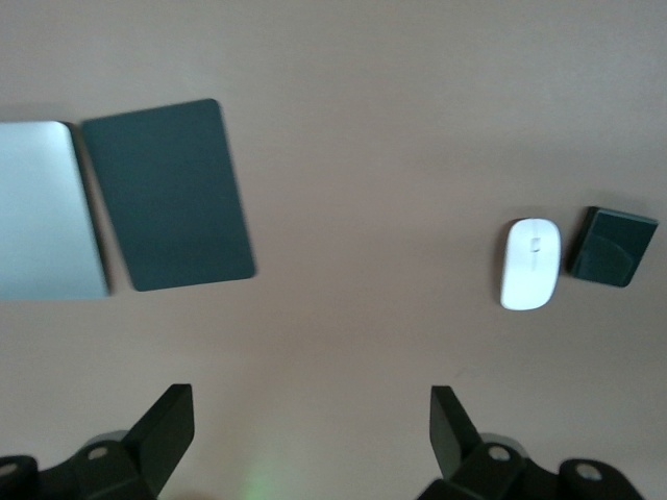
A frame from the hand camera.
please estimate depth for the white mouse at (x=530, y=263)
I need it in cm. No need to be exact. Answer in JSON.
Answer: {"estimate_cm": 45}
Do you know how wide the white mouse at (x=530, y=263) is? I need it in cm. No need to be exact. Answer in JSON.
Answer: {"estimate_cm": 6}
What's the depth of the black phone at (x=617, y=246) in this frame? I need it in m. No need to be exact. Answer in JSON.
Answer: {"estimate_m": 0.45}
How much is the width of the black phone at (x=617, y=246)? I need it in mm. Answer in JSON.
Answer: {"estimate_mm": 80}
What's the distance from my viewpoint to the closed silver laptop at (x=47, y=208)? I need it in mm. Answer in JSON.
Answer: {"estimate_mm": 462}
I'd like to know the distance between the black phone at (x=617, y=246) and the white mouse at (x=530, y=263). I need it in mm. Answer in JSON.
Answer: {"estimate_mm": 102}
